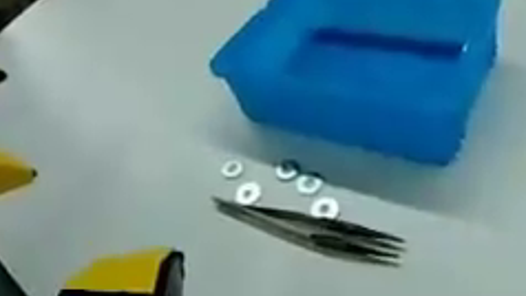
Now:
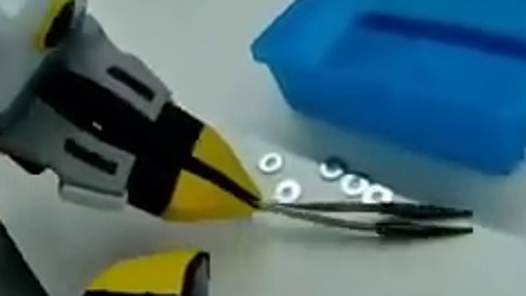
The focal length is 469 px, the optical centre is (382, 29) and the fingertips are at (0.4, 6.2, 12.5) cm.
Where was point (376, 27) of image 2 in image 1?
[324, 41]
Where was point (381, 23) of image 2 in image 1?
[328, 36]
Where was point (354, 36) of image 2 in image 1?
[305, 50]
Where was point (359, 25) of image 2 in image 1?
[309, 40]
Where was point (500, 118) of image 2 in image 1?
[437, 115]
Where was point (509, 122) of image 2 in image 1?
[444, 118]
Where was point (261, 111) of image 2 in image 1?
[221, 122]
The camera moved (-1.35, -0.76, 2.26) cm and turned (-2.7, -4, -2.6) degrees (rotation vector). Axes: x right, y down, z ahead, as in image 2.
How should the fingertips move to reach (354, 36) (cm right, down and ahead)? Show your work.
Match in image 1: (305, 50)
Lens distortion: small
Corrected for the turn = (305, 50) rotated by (2.7, 4, 2.6) degrees = (338, 25)
Parallax in x = 338 - 354 = -16 px
Pixels from centre = 338 - 382 = -44 px
Depth = (focal length * move right - pixels from centre * move ahead) / parallax = (469 * (-1.35) - (-44) * 2.26) / (-16) = (-633.15 - (-99.44)) / (-16) = -533.71 / (-16) = 33.4 cm
Right of the camera = (x - centre x) * depth / focal length = (354 - 382) * 33.4 / 469 = -2.0 cm
Down from the camera = (y - centre y) * depth / focal length = (36 - 29) * 33.4 / 469 = 0.5 cm
From the fingertips = (right, down, depth) - fingertips = (-2.0, 0.5, 33.4) - (0.4, 6.2, 12.5) = (-2.4, -5.7, 20.9) cm
If I closed now, would that point be between the fingertips? no
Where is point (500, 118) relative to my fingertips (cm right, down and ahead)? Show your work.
Match in image 1: (437, 115)
Lens distortion: too large to triangulate
Depth: about 20.1 cm
Right of the camera: about 5.3 cm
Down from the camera: about 3.9 cm
From the fingertips = (right, down, depth) - fingertips = (5.3, 3.9, 20.1) - (0.4, 6.2, 12.5) = (4.9, -2.3, 7.6) cm
If I closed now, would that point be between the fingertips? no
